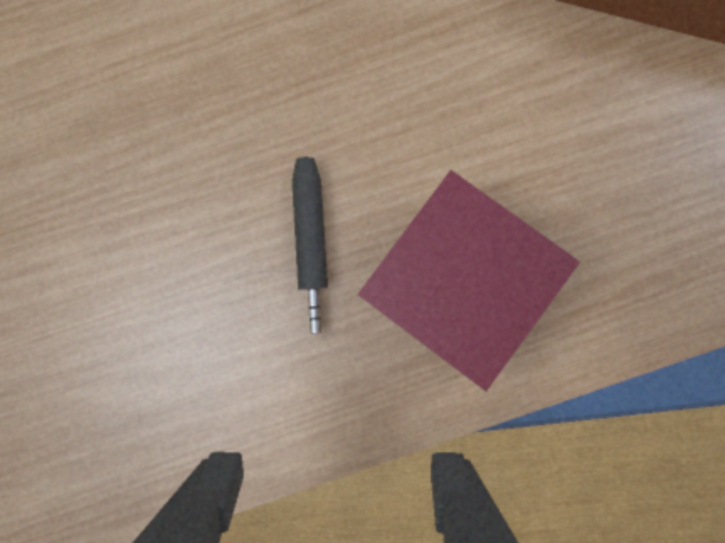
**Question:** whether the plug located at (310, 236) is farther from the viewer than the block located at (468, 279)
Yes or no?
**Answer:** Yes.

**Question:** I'd like to know the distance between the plug located at (310, 236) and the surface at (93, 448).
**Answer:** 9.6 cm.

**Question:** What's the depth to the surface at (259, 5)?
**Answer:** 19.8 cm.

**Question:** Please give distance of the block located at (468, 279) from the surface at (83, 441).
**Answer:** 13.4 cm.

**Question:** Give me the range from the camera to the surface at (597, 241).
**Answer:** 18.4 cm.

**Question:** i need the depth for the surface at (93, 448)
**Answer:** 19.4 cm.

**Question:** i need the depth for the surface at (83, 441)
**Answer:** 19.4 cm.

